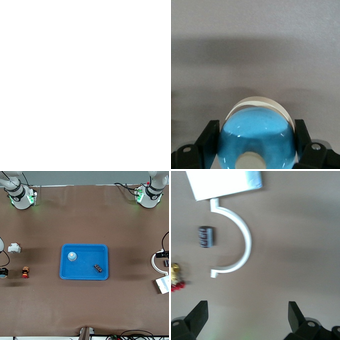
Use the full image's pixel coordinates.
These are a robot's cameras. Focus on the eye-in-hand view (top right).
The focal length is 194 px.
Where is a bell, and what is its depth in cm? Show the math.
Position in the image: (256, 141)
Edge pixels: (219, 136), (294, 136)
Apparent size = 294 − 219 = 75 px
Actual size ≈ 5.3 cm
Depth = focal length × actual size / apparent size = 194 × 5.3 / 75 = 13.7 cm
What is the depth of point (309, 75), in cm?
20.8
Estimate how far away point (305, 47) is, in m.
0.205
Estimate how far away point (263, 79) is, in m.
0.210
